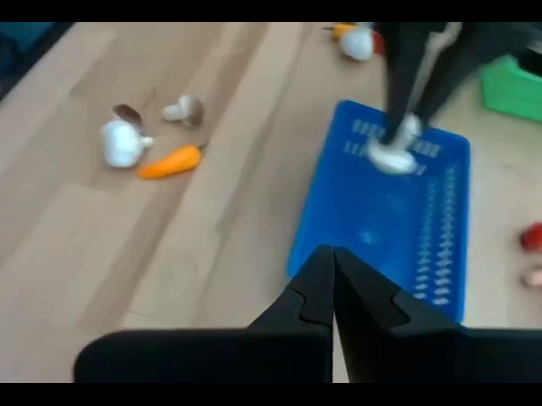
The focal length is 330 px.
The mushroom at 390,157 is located 4 in from the end effector's fingertips.
